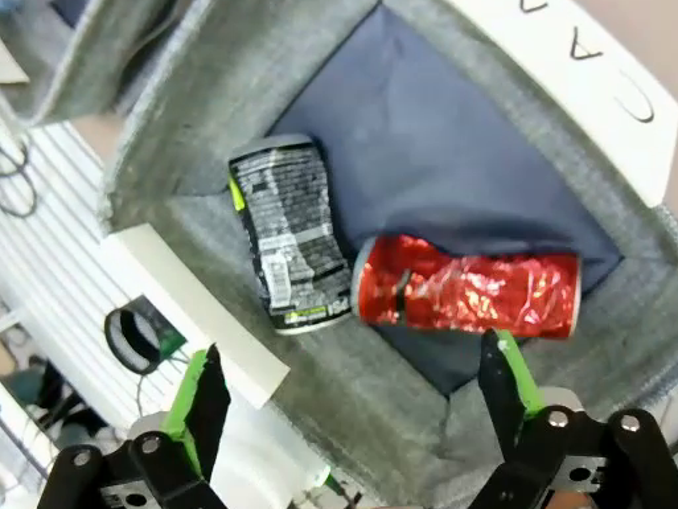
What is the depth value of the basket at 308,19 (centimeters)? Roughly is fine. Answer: 25 centimeters
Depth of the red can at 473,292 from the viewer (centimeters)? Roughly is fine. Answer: 26 centimeters
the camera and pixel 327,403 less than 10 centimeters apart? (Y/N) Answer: N
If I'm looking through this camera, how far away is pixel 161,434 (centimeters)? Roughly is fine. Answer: 10 centimeters
